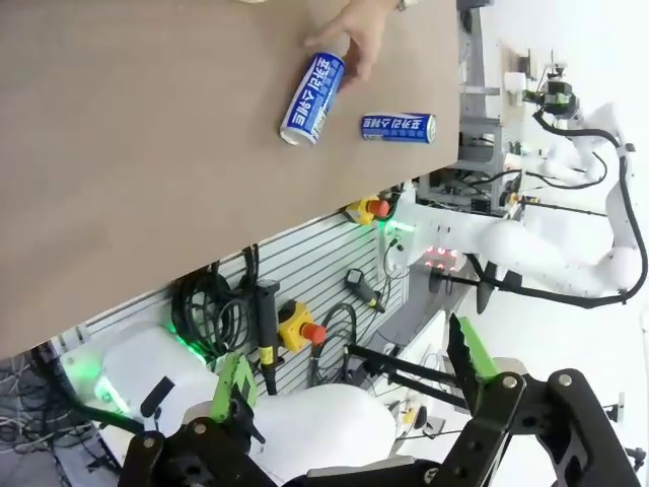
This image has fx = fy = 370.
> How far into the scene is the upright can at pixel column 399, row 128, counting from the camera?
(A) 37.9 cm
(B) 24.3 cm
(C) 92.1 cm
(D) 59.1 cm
(D) 59.1 cm
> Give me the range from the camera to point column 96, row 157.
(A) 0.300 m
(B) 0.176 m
(A) 0.300 m
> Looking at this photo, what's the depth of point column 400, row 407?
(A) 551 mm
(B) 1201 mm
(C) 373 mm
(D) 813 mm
(B) 1201 mm
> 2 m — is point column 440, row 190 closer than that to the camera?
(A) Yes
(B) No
(B) No
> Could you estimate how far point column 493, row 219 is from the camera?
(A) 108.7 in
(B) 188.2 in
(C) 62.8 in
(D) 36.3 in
(D) 36.3 in
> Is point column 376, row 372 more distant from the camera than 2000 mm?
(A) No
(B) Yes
(A) No
